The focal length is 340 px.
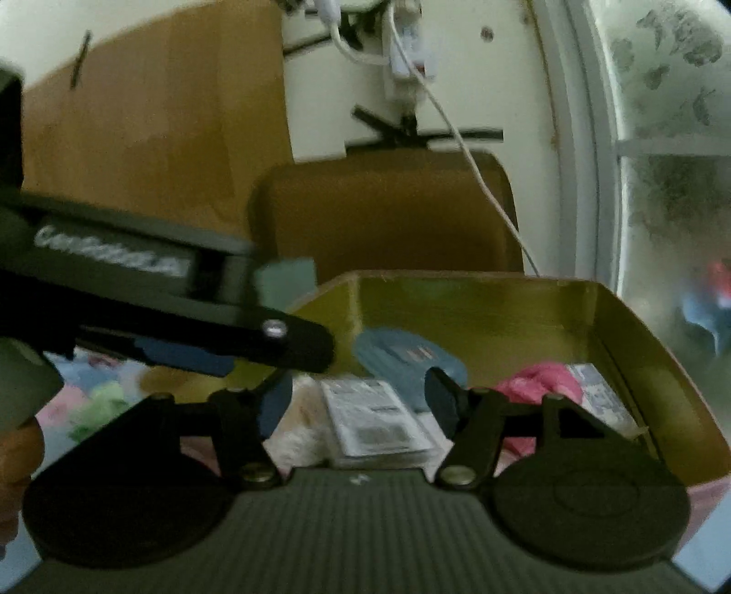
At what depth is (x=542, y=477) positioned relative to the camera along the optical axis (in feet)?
0.164

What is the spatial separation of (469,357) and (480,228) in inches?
7.10

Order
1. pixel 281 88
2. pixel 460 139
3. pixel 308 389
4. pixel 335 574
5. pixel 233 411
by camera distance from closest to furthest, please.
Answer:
pixel 335 574 → pixel 233 411 → pixel 308 389 → pixel 460 139 → pixel 281 88

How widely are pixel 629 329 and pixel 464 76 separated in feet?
1.267

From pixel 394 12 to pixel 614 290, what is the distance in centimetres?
48.2

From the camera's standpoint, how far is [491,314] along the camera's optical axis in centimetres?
35.6

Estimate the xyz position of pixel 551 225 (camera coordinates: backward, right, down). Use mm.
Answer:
(-449, 286, -105)

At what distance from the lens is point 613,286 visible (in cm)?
39.4

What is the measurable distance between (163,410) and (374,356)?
208 millimetres

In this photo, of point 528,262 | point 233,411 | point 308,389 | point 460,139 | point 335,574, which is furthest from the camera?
point 528,262

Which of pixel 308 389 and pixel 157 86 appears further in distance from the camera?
pixel 157 86

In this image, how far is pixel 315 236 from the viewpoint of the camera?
0.414 meters

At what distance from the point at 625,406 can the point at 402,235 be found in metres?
0.311

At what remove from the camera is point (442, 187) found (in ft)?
1.299

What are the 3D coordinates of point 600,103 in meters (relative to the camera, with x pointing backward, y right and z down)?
(-0.330, 0.334, -0.269)

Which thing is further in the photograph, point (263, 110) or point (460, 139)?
point (263, 110)

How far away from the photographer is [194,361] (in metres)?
0.152

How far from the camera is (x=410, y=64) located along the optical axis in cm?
30.7

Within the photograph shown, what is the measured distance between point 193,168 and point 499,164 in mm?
412

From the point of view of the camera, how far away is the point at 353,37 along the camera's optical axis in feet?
1.190

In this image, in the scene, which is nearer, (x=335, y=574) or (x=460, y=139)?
(x=335, y=574)

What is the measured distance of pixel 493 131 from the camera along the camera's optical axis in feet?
1.343

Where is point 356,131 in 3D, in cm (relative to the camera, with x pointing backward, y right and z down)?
(-40.4, -0.8, -21.2)
